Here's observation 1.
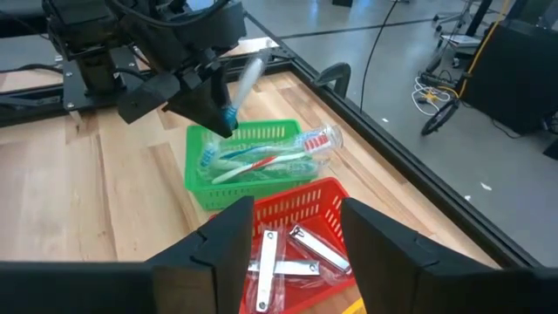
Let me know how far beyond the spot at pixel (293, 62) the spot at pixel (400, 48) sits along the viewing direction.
Approximately 229.1 centimetres
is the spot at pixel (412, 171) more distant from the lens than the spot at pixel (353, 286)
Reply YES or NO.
YES
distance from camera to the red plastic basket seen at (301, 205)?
Approximately 32.8 centimetres
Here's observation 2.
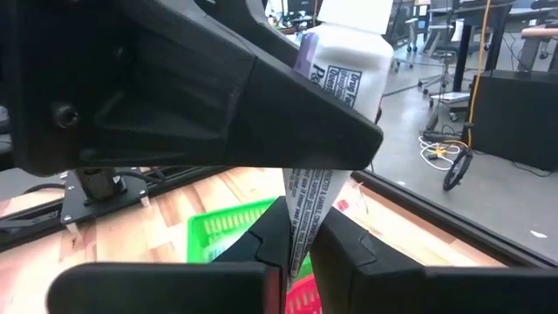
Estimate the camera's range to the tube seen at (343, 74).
Approximately 6.9 centimetres
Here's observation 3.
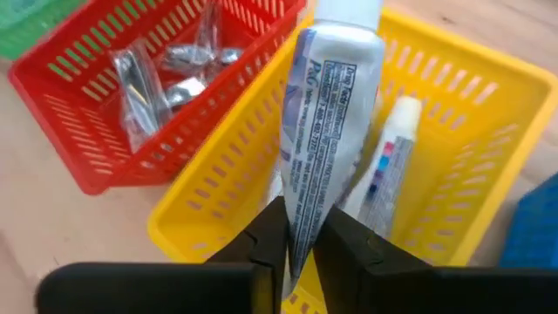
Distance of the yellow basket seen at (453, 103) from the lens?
Approximately 15.2 centimetres
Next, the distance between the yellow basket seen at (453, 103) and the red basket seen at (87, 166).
Approximately 19.8 centimetres
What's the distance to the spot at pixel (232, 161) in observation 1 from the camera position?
Approximately 36.4 centimetres
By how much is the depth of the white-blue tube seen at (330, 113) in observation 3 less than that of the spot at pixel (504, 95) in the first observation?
186.2 centimetres
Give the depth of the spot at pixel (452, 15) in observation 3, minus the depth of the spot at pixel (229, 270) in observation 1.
12.6 centimetres
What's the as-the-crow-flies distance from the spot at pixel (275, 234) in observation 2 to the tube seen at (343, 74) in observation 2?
Approximately 4.3 centimetres
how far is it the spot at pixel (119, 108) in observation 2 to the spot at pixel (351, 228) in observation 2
Approximately 6.8 centimetres
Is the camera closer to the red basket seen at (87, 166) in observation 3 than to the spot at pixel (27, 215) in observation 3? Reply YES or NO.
YES
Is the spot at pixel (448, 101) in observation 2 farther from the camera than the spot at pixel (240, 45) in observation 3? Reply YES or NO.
YES
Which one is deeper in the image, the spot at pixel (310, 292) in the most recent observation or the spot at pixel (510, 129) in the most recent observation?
The spot at pixel (310, 292) in the most recent observation
